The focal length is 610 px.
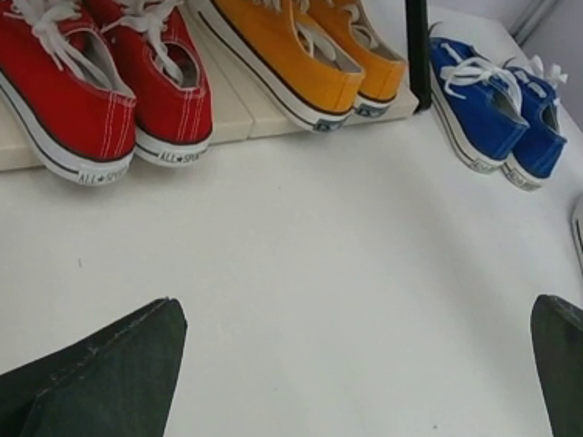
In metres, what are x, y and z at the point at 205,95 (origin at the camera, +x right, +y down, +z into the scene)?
(-0.060, -0.087, 0.441)

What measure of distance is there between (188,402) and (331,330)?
13.0 cm

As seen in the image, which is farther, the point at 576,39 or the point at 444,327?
the point at 576,39

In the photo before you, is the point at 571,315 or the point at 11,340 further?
the point at 11,340

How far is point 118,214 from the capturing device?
18.52 inches

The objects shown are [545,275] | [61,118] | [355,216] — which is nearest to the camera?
[61,118]

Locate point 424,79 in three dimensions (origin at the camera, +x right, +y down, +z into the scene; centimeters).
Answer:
(15.8, -16.4, 71.0)

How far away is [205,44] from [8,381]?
21.31 inches

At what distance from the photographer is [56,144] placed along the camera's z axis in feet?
1.366

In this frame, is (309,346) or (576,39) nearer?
(309,346)

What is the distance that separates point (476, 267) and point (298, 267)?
203 mm

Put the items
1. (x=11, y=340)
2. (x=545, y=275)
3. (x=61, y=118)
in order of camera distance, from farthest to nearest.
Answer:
(x=545, y=275) > (x=61, y=118) > (x=11, y=340)

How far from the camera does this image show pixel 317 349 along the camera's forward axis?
1.523 ft

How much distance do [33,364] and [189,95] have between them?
0.343 meters

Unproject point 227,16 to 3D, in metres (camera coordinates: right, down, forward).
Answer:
(-0.060, -0.193, 0.593)

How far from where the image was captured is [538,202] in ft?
2.348

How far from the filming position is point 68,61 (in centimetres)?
43.8

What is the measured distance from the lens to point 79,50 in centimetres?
44.7

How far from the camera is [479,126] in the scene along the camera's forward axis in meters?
0.687

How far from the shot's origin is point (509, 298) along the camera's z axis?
0.588 m

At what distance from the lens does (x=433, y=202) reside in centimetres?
63.2

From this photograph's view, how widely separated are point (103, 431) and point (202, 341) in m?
0.330
